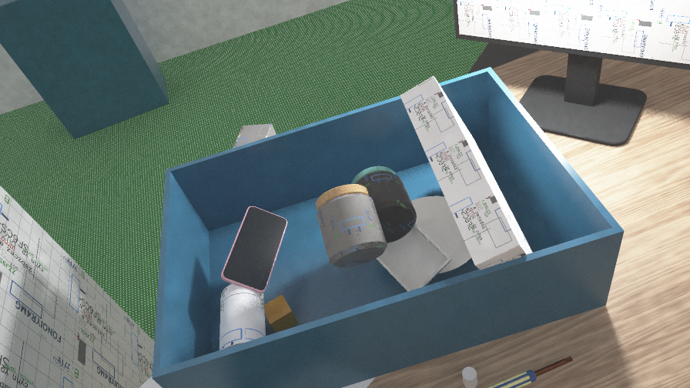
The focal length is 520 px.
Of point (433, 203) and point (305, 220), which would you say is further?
point (305, 220)

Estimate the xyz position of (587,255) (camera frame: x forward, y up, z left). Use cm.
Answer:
(65.1, -7.7, -30.3)

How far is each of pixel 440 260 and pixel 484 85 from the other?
13.05 inches

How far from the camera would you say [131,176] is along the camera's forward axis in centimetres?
274.3

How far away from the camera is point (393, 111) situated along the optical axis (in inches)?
36.43

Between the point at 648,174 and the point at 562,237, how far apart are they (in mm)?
226

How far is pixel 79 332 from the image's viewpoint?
108.5cm

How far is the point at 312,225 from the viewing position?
0.979 metres

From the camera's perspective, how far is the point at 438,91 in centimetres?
74.8

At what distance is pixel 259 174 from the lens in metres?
0.959

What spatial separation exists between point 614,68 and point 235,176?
820 mm

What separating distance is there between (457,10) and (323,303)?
2.058ft

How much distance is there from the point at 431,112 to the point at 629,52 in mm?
419

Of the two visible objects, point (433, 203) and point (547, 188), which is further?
point (433, 203)

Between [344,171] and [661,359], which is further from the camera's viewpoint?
[344,171]

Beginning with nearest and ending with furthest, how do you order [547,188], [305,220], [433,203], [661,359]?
[661,359] < [547,188] < [433,203] < [305,220]

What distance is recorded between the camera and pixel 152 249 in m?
2.329

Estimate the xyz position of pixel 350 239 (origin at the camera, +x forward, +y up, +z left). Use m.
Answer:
(0.682, -0.060, -0.008)

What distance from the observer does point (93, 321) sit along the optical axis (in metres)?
1.161

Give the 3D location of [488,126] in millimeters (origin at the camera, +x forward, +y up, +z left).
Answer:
(996, 129, -274)

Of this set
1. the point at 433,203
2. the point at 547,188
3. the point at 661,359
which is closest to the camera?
the point at 661,359

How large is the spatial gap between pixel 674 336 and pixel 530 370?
0.650 ft

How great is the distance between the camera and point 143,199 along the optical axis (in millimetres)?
2587
